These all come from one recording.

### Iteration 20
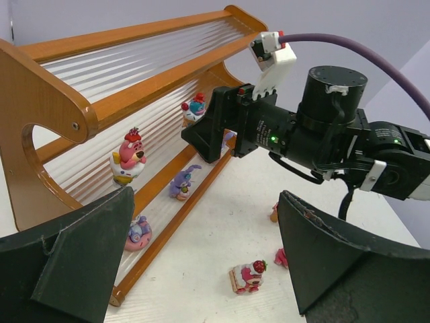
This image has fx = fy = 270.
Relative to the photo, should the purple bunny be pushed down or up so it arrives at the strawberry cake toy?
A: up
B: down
B: down

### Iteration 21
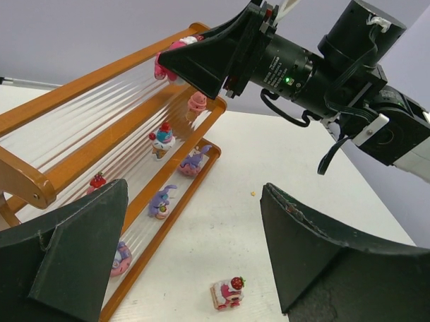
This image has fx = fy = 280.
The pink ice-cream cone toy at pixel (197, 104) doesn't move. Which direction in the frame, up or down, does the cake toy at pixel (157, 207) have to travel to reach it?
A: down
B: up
B: up
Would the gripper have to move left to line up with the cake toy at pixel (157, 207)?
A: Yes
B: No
A: Yes
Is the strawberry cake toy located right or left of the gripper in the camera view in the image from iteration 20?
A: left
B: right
B: right
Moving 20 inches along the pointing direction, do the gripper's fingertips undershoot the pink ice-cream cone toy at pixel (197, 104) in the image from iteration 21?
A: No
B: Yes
A: No
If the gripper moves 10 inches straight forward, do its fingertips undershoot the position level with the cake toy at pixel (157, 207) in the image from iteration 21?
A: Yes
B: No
B: No
